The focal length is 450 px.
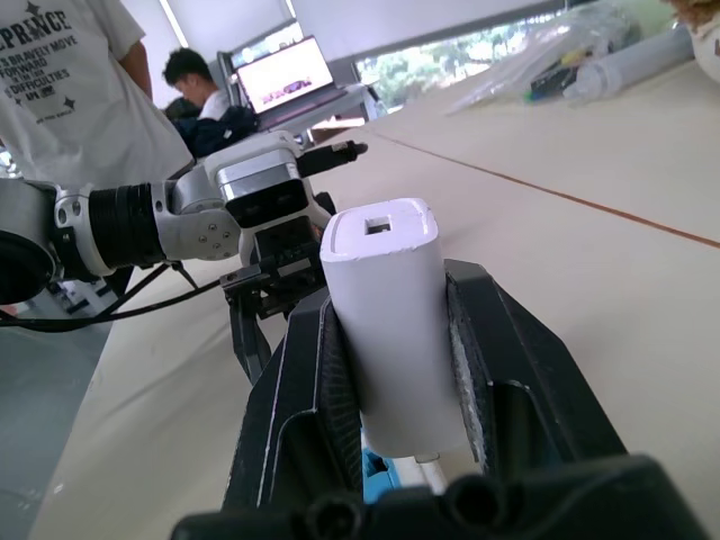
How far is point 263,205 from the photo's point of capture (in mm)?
231

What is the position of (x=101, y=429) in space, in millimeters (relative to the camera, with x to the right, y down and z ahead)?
(-180, 114, 314)

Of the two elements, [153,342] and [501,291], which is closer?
[501,291]

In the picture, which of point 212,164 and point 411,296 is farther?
point 212,164

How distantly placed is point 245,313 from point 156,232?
0.10 m

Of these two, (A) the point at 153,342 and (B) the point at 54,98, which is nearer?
(A) the point at 153,342

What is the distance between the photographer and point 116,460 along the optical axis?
280 mm

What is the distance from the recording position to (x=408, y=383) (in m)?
0.08

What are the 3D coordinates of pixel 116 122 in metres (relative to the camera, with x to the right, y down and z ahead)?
(-0.523, -0.324, 0.969)

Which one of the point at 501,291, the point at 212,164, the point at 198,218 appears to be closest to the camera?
the point at 501,291

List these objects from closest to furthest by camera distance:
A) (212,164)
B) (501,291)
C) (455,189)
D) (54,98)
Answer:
(501,291) → (212,164) → (455,189) → (54,98)

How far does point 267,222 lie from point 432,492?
209mm

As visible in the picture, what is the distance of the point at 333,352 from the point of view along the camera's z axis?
0.08 m

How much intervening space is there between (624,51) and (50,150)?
1.07 m

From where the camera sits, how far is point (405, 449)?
89mm

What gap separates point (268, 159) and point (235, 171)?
0.67 inches

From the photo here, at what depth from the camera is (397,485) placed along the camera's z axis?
0.447ft

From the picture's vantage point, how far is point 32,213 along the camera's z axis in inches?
11.08

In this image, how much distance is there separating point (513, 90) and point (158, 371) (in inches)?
20.81

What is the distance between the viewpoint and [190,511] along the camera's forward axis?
22.4 centimetres

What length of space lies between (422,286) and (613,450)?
0.121 ft

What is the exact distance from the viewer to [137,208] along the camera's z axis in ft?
0.97

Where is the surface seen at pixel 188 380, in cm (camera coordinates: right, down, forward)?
(-12.2, 8.2, 32.6)
